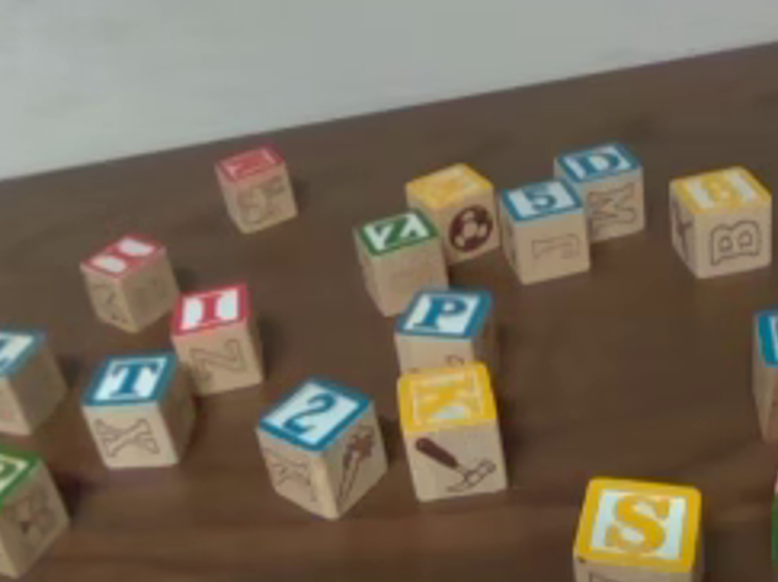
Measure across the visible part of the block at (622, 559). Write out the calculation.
Physical span ~ 3.1 cm
Opposite edges: (574, 555), (701, 567)
Span in pixels = sqrt((701 - 574)**2 + (567 - 555)**2) = 128 px
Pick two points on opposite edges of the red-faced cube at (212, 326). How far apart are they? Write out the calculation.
Physical span ~ 4.0 cm
Opposite edges: (205, 291), (226, 388)
Span in pixels = sqrt((226 - 205)**2 + (388 - 291)**2) = 99 px
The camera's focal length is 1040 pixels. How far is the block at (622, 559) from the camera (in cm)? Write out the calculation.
Distance = focal length * physical span / span in pixels = 1040 * 3.1 / 128 = 25.2 cm
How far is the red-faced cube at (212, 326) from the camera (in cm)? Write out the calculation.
Distance = focal length * physical span / span in pixels = 1040 * 4.0 / 99 = 42.0 cm
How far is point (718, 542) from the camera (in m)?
0.303
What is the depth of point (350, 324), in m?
0.439
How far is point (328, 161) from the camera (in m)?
0.581
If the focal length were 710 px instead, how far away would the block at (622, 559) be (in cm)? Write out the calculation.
Distance = focal length * physical span / span in pixels = 710 * 3.1 / 128 = 17.2 cm
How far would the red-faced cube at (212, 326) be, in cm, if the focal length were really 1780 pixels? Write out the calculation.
Distance = focal length * physical span / span in pixels = 1780 * 4.0 / 99 = 71.9 cm
